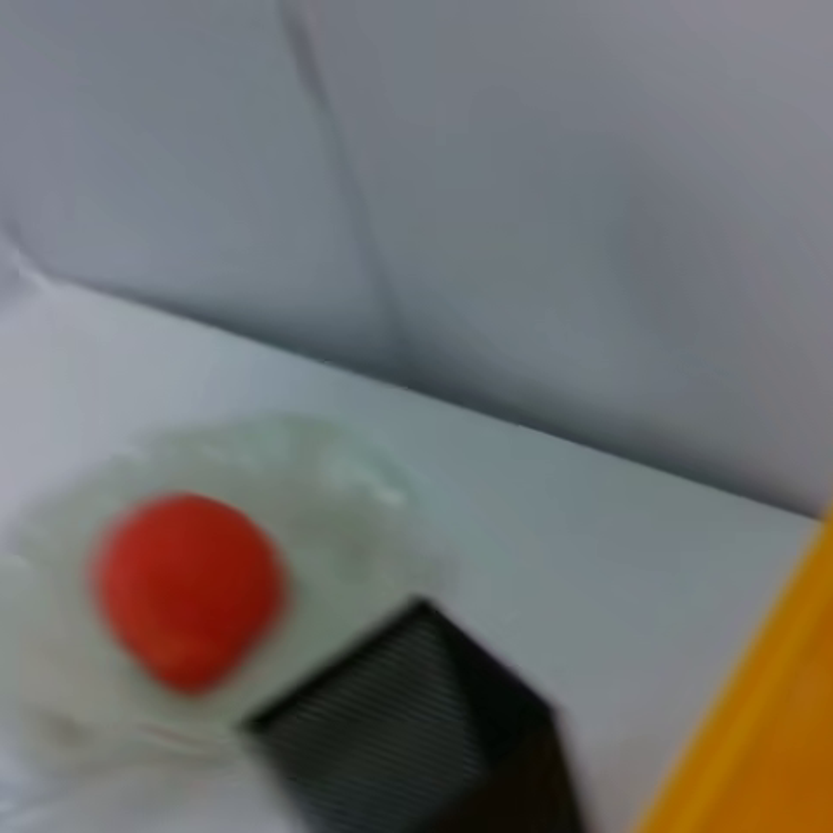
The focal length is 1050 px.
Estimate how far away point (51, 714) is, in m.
0.468
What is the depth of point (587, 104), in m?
0.472
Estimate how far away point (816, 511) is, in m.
0.527
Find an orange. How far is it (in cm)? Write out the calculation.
Location: (190, 589)
Opposite edges: (123, 519), (250, 647)
Size in the image = √((250 − 123)² + (647 − 519)²) = 180 px
Actual size ≈ 8.5 cm
Depth = focal length × actual size / size in the image = 1050 × 8.5 / 180 = 49.6 cm
